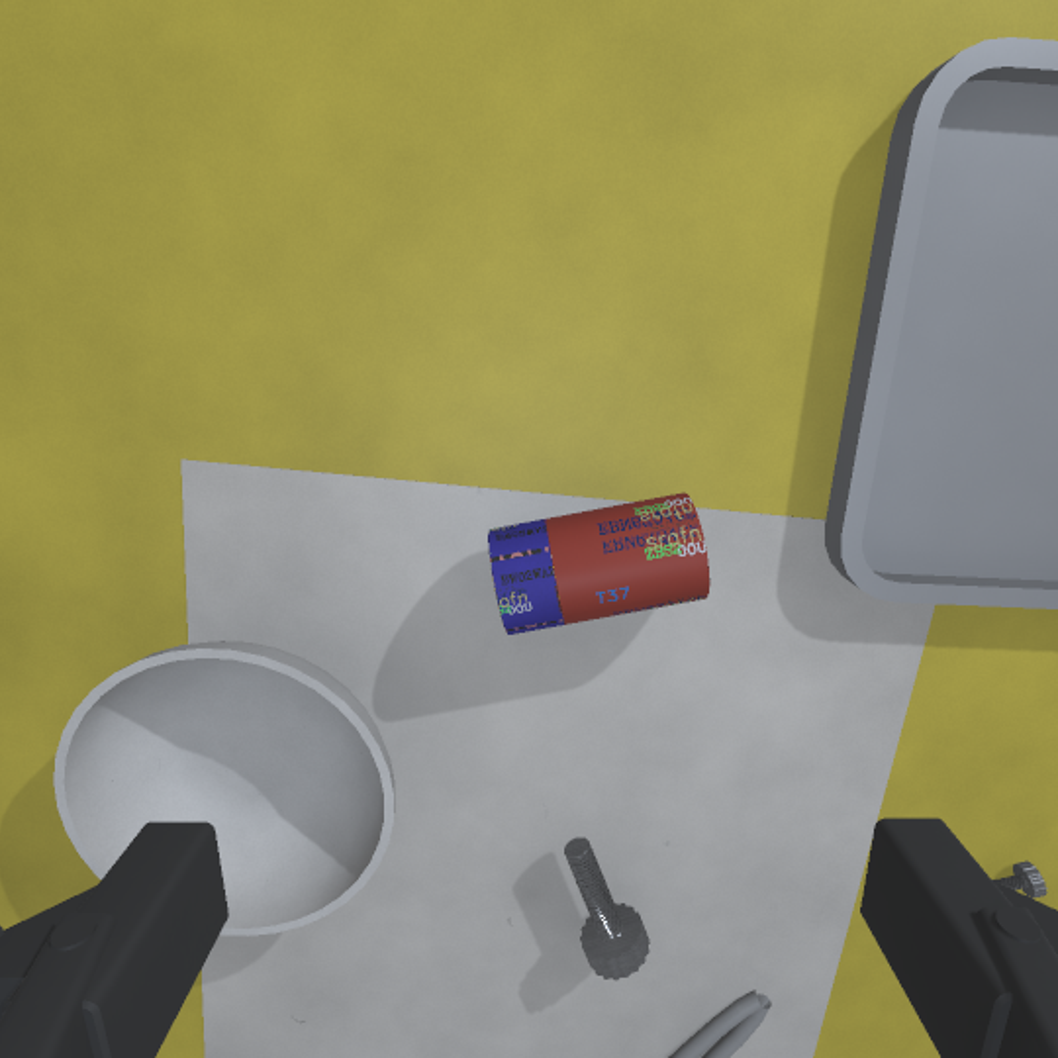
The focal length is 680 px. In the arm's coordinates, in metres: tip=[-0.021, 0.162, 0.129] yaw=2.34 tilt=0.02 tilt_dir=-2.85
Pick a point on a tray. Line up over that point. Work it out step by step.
Tray: pixel (1057, 337)
Going straight down, the gripper lands at: (537, 621)
Offset right in the picture ≈ 0.158 m
Offset up in the picture ≈ 0.080 m
Picture right, in the arm's axes = (cos(yaw), sin(yaw)) = (cos(2.34), sin(2.34)) = (-0.696, 0.718)
Picture up, in the arm's axes = (-sin(yaw), cos(yaw)) = (-0.718, -0.696)
Move = offset right * picture right + offset up * picture up = 0.158 * (-0.696, 0.718) + 0.080 * (-0.718, -0.696) = (-0.167, 0.058) m
Target = tip + move = (-0.021, 0.162) + (-0.167, 0.058) = (-0.188, 0.220) m
Length of the move = sqrt((-0.167)^2 + 0.058^2) = 0.177 m
Lined up before the move (within 0.02 m)? 0.177 >= 0.02, so no
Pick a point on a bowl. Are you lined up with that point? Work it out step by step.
Bowl: pixel (234, 774)
Going straight down, the gripper lands at: (537, 621)
Offset right in the picture ≈ -0.106 m
Offset up in the picture ≈ -0.068 m
Picture right, in the arm's axes = (cos(yaw), sin(yaw)) = (cos(2.34), sin(2.34)) = (-0.696, 0.718)
Picture up, in the arm's axes = (-sin(yaw), cos(yaw)) = (-0.718, -0.696)
Move = offset right * picture right + offset up * picture up = -0.106 * (-0.696, 0.718) + (-0.068) * (-0.718, -0.696) = (0.123, -0.029) m
Target = tip + move = (-0.021, 0.162) + (0.123, -0.029) = (0.102, 0.133) m
Length of the move = sqrt(0.123^2 + (-0.029)^2) = 0.126 m
Lined up (within 0.02 m)? 0.126 >= 0.02, so no
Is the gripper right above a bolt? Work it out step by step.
Bolt: pixel (612, 927)
Going straight down, the gripper lands at: (537, 621)
Offset right in the picture ≈ 0.027 m
Offset up in the picture ≈ -0.125 m
Picture right, in the arm's axes = (cos(yaw), sin(yaw)) = (cos(2.34), sin(2.34)) = (-0.696, 0.718)
Picture up, in the arm's axes = (-sin(yaw), cos(yaw)) = (-0.718, -0.696)
Move = offset right * picture right + offset up * picture up = 0.027 * (-0.696, 0.718) + (-0.125) * (-0.718, -0.696) = (0.071, 0.106) m
Target = tip + move = (-0.021, 0.162) + (0.071, 0.106) = (0.050, 0.268) m
Length of the move = sqrt(0.071^2 + 0.106^2) = 0.128 m
Lined up (within 0.02 m)? 0.128 >= 0.02, so no
